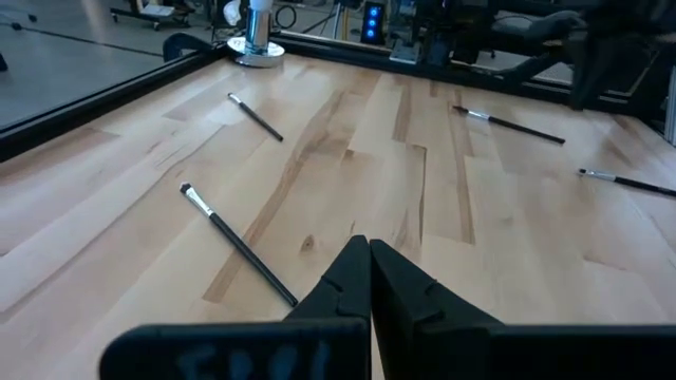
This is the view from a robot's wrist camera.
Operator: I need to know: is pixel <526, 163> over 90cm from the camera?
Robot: no
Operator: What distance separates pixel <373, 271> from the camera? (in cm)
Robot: ~8.4cm
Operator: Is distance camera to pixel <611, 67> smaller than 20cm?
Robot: no
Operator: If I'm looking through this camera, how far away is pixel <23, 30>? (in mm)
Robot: ~3030mm
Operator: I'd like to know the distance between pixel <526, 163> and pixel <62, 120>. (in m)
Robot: ~0.503m
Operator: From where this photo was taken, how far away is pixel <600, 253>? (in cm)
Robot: ~28.4cm
